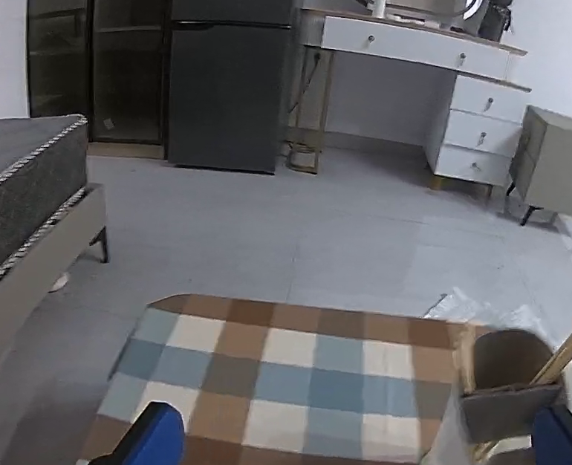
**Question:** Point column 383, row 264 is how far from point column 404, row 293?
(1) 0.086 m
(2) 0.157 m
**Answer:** 2

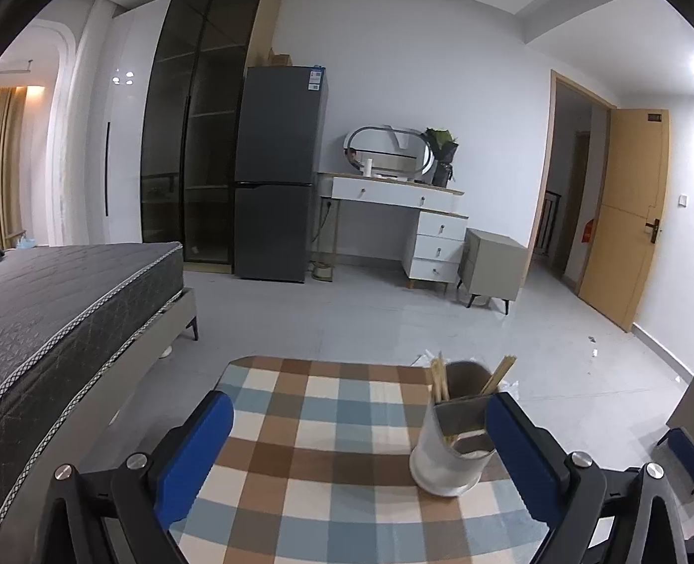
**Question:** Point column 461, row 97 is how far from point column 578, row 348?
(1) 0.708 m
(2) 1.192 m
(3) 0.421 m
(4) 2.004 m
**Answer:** 4

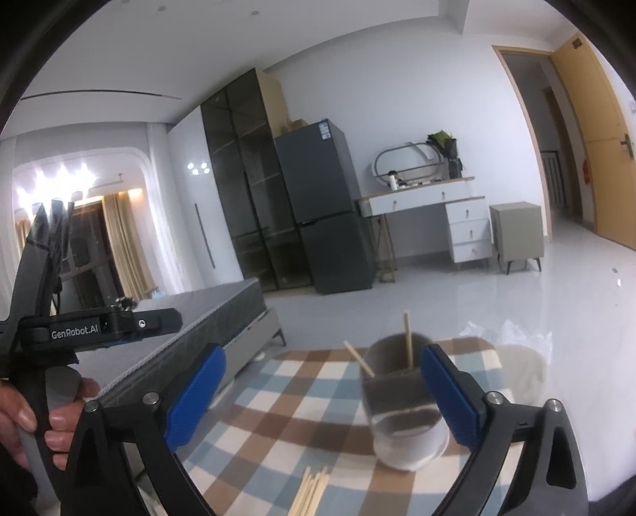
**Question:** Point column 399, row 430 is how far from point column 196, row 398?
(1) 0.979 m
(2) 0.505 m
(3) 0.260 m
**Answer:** 3

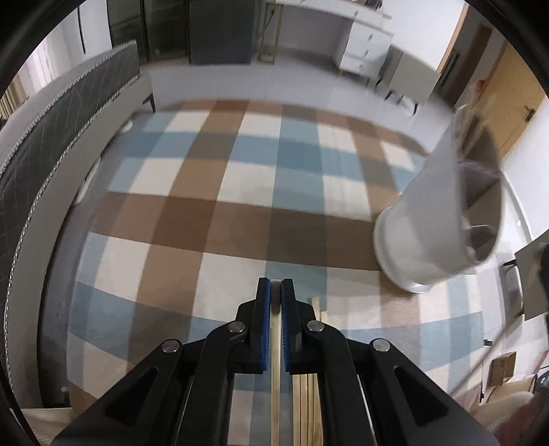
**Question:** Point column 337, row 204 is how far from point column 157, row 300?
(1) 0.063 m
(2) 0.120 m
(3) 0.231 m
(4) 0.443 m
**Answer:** 3

